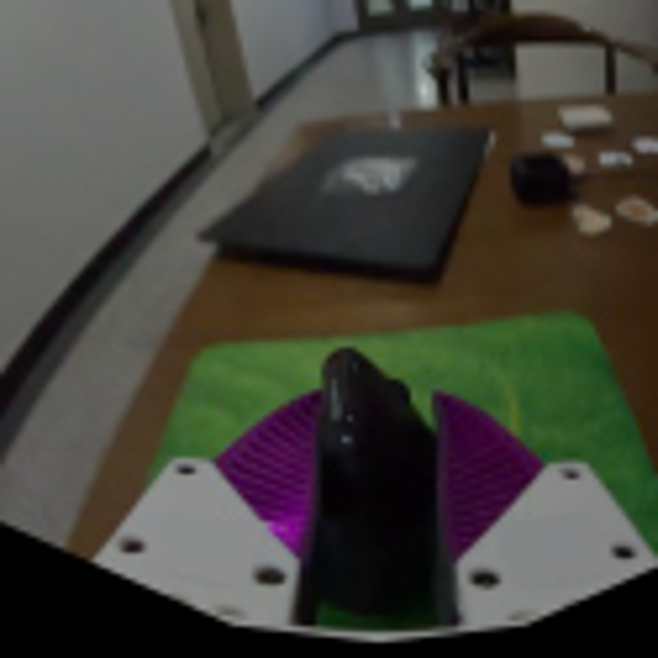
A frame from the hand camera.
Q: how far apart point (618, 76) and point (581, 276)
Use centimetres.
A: 140.3 cm
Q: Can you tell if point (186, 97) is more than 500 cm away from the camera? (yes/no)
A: no
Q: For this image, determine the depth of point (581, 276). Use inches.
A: 11.4 in
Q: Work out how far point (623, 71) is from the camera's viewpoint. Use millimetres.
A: 1122 mm
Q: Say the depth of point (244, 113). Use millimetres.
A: 3425 mm
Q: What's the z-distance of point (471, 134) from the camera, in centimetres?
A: 50.6 cm
